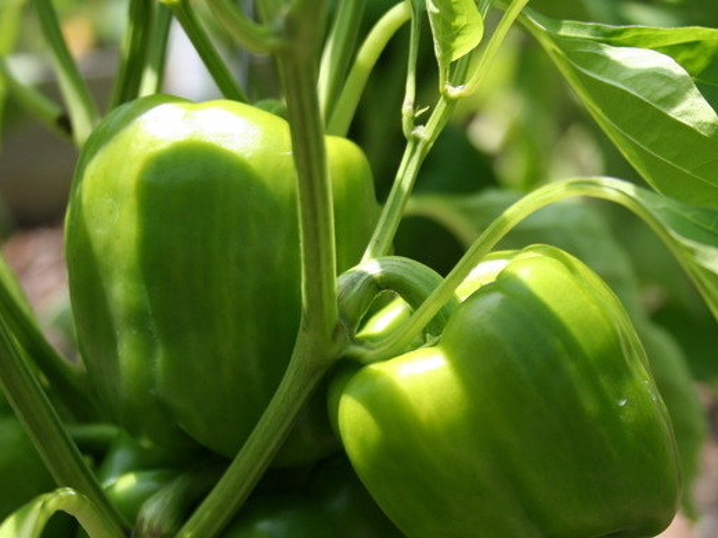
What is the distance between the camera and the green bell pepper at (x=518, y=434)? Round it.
43 cm or so.
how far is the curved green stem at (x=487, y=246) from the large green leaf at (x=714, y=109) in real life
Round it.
That's roughly 6 cm.
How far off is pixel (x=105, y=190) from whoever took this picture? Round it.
It's about 47 cm away.
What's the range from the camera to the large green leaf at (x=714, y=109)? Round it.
That's 45 cm.
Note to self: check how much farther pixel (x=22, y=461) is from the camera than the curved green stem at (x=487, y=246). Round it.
Something like 7 cm.
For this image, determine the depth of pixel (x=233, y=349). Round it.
46 cm or so.
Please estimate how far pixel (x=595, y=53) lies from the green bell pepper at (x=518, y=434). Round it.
Roughly 9 cm in a straight line.
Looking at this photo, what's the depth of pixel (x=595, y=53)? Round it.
Roughly 45 cm.
